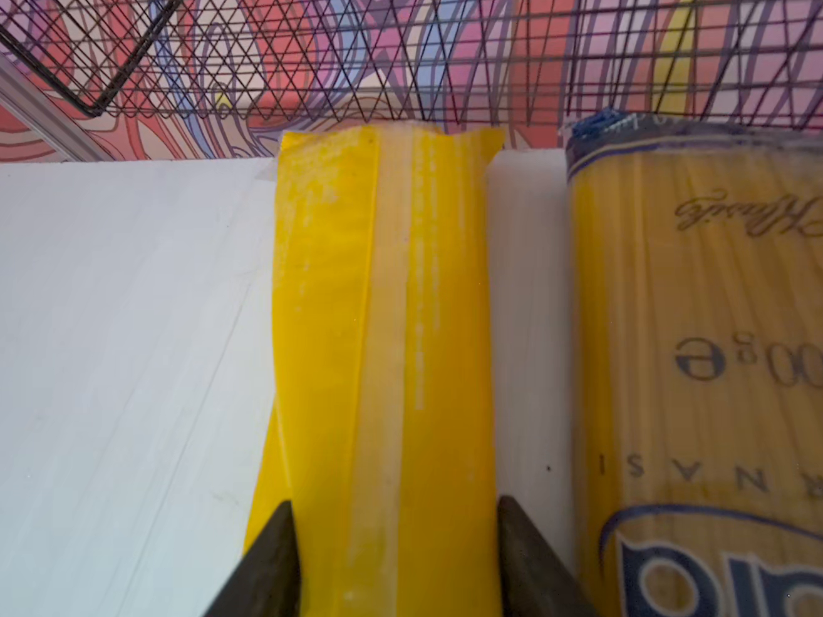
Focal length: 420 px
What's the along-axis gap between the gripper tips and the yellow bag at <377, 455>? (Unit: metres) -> 0.006 metres ahead.
